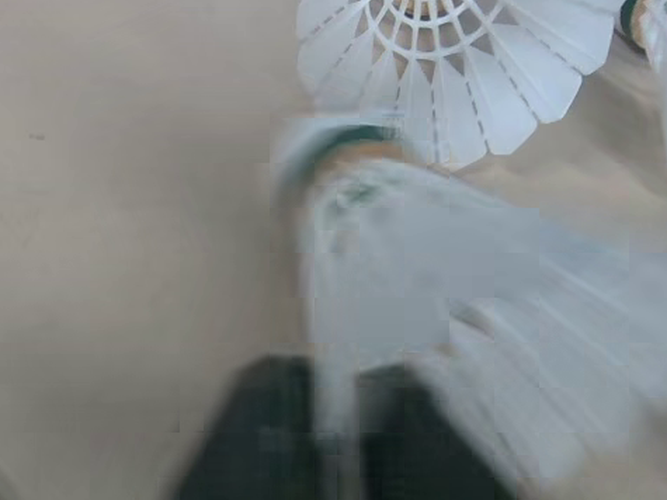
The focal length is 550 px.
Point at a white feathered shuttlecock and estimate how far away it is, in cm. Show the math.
Location: (473, 63)
Endpoints: (301, 75), (582, 75)
Span in the image = 582 - 301 = 281 px
Real span ≈ 6.7 cm
Depth = focal length × real span / span in the image = 550 × 6.7 / 281 = 13.1 cm
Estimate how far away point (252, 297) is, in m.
0.108
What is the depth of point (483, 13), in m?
0.136
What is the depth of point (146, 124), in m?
0.130
